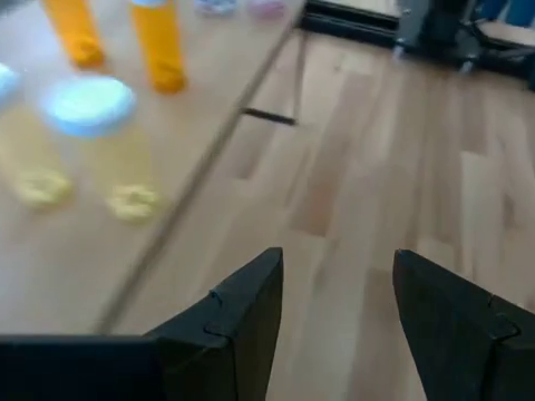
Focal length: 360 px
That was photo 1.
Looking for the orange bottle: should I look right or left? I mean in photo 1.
Left
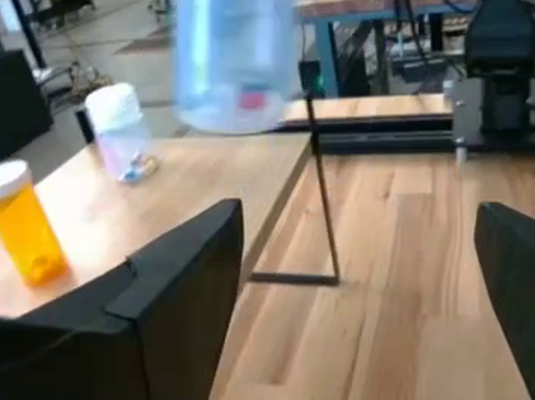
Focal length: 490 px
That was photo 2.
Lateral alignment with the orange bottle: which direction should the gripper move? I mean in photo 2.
Left
